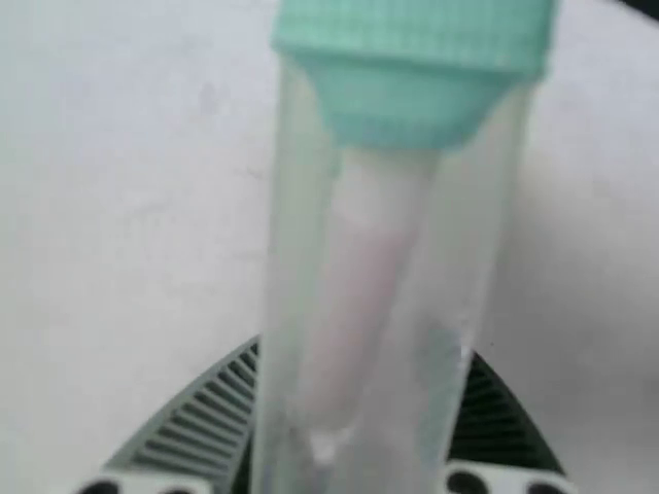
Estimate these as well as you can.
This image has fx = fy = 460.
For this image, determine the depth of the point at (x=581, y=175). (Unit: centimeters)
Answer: 15.8
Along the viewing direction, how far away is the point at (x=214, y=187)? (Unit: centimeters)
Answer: 19.6
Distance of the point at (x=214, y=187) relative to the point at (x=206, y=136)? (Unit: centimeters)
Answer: 2.2
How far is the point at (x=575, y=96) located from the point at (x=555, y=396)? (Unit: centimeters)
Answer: 10.4
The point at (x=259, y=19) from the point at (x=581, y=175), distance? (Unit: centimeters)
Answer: 13.4
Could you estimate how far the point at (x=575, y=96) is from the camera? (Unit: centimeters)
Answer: 15.7
